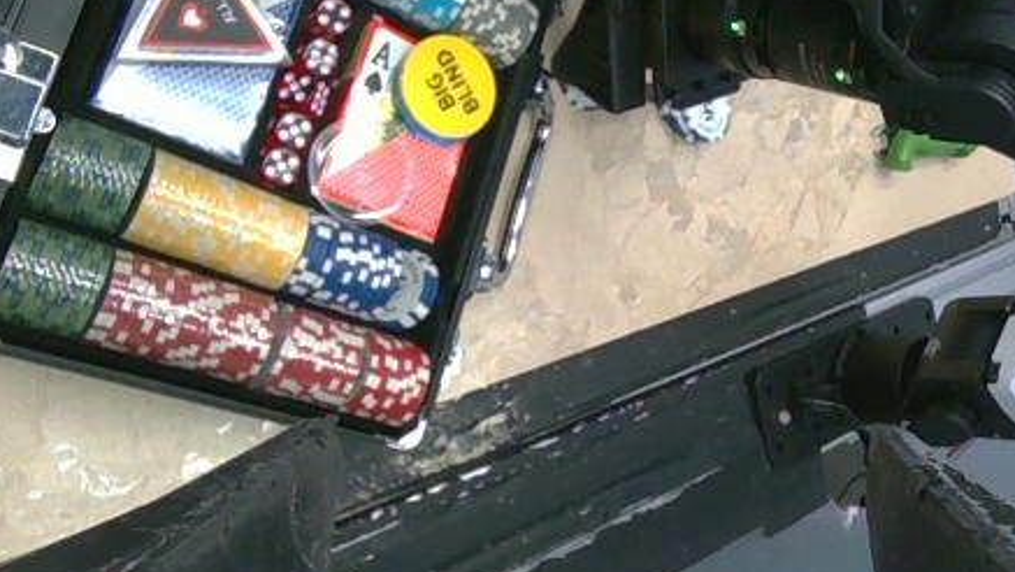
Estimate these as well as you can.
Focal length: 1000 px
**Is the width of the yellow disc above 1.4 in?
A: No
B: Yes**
B

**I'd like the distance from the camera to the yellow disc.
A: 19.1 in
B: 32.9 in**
A

